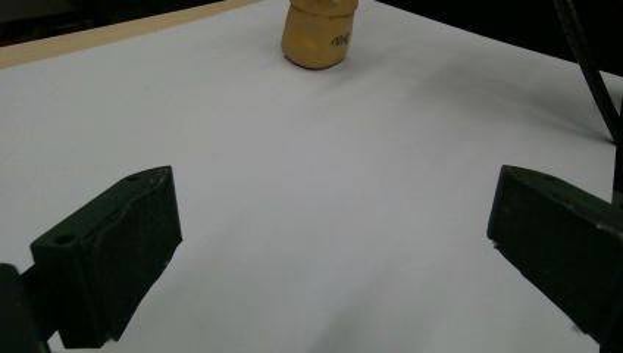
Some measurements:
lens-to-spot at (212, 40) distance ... 38.9 cm
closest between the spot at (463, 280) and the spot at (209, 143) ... The spot at (463, 280)
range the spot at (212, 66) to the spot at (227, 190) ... 18.3 cm
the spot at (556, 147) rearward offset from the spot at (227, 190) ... 9.4 cm
